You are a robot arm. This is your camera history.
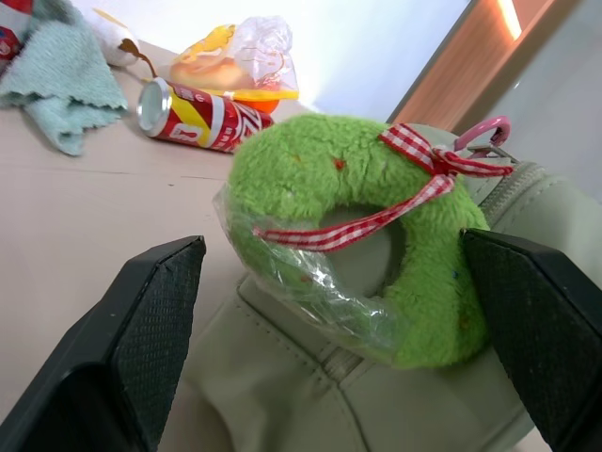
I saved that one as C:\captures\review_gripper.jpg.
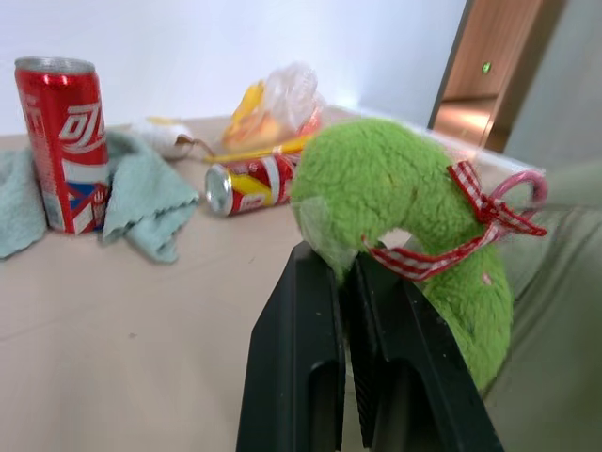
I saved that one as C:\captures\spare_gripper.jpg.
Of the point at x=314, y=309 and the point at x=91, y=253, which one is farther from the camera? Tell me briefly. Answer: The point at x=91, y=253, by depth.
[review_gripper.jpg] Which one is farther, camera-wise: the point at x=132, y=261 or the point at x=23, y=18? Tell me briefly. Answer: It would be the point at x=23, y=18.
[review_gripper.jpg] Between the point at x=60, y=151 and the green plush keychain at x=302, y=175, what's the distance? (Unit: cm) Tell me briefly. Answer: My estimate is 24.0cm.
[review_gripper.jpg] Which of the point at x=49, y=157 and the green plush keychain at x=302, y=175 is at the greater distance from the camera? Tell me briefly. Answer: The farther one is the point at x=49, y=157.
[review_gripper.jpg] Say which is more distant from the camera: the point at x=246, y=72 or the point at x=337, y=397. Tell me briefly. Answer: The point at x=246, y=72 sits farther back.
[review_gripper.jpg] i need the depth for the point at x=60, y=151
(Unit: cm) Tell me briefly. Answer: 26.0cm, roughly.
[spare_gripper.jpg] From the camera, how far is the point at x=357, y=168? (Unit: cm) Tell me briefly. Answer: Estimated at 8.0cm.
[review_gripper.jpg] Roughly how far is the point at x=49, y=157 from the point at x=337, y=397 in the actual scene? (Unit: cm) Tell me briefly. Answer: Approximately 24.8cm.
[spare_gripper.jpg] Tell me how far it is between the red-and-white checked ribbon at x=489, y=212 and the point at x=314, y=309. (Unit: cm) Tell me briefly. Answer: Somewhere around 5.1cm.
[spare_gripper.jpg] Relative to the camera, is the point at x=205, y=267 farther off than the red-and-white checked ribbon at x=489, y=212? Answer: yes
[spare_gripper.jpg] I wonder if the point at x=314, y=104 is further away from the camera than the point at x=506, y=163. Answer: no
